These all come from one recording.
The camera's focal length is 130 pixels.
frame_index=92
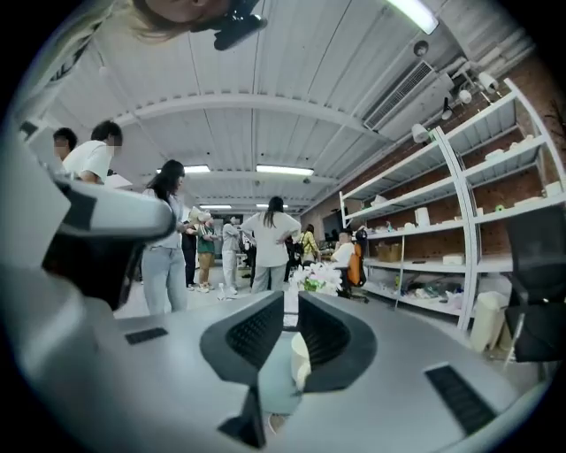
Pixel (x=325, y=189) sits 16 feet from the camera.
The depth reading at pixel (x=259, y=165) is 9 feet.
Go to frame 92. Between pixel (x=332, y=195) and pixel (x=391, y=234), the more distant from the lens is pixel (x=332, y=195).
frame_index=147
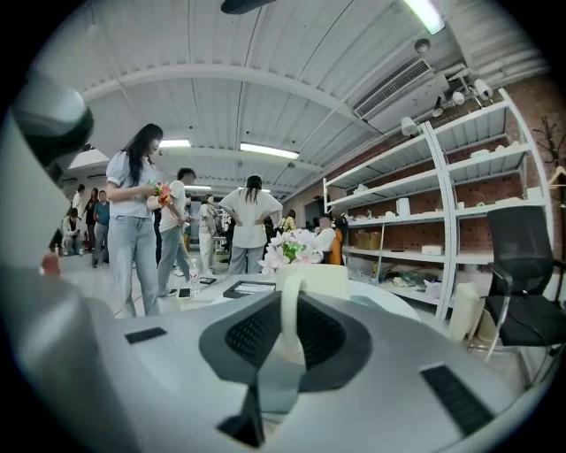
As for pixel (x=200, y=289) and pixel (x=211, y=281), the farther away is pixel (x=211, y=281).
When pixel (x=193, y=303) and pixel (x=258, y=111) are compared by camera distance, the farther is pixel (x=258, y=111).
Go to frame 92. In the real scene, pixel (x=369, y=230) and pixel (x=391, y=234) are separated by 2 feet, point to point.
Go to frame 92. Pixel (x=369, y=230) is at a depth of 7 feet.
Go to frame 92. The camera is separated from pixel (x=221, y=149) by 8 feet.
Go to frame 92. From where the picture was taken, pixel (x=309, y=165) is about 11 feet away.
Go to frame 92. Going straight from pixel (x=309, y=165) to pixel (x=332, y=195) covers 5 feet.
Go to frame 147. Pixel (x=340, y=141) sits 9 feet from the camera.
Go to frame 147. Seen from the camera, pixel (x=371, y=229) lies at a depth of 7 feet.
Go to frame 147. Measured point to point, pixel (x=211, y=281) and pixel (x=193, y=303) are 1 foot apart.
